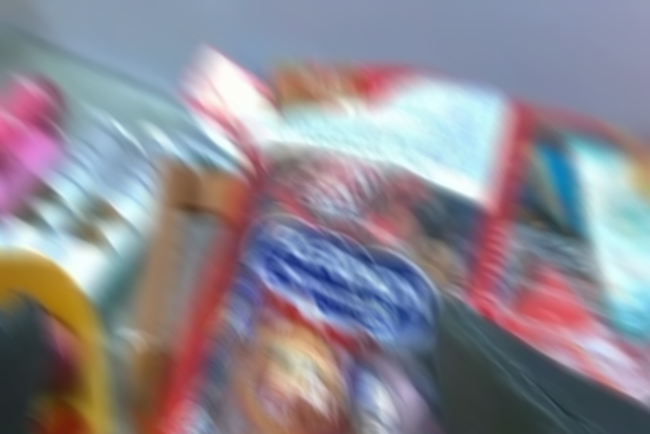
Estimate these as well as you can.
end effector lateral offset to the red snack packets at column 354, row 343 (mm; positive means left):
-37
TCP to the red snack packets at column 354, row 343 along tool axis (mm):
52
